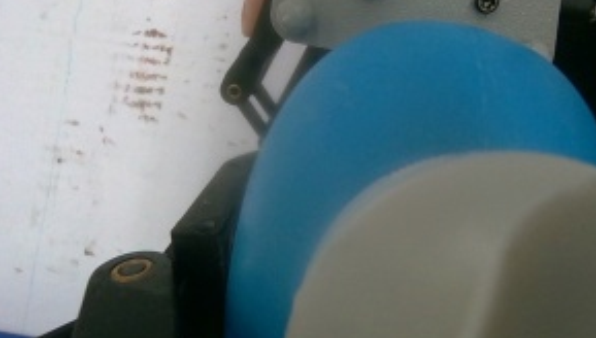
Is the point at (x=139, y=44) nearer than 19 centimeters to the camera or not?
no
Tell me if the point at (x=87, y=248) is farther away than the point at (x=262, y=283).
yes
In the actual world, the point at (x=180, y=60) is how far from the point at (x=62, y=291)? Give it in cm.
approx. 21 centimeters
